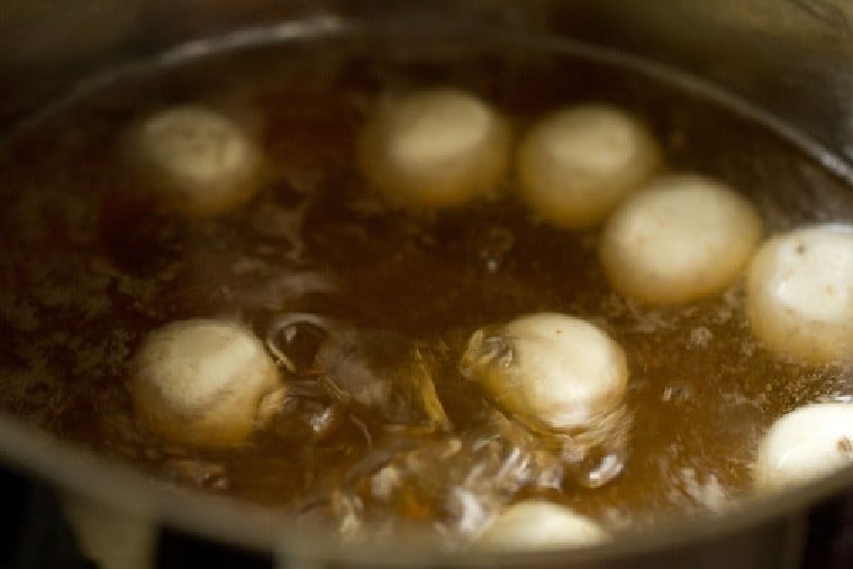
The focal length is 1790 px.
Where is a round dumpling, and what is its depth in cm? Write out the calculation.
Location: (680, 241)
Edges: (603, 265), (757, 215)
Size in pixels = √((757 − 603)² + (265 − 215)²) = 162 px
Physical size ≈ 3.8 cm
Distance = focal length × physical size ÷ size in pixels = 1790 × 3.8 ÷ 162 = 42.0 cm
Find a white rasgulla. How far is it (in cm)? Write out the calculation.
Location: (549, 369)
Edges: (464, 354), (626, 384)
Size in pixels = √((626 − 464)² + (384 − 354)²) = 165 px
Physical size ≈ 3.5 cm
Distance = focal length × physical size ÷ size in pixels = 1790 × 3.5 ÷ 165 = 38.0 cm
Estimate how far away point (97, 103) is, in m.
0.48
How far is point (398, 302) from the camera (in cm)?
41.5
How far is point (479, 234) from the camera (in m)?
0.43
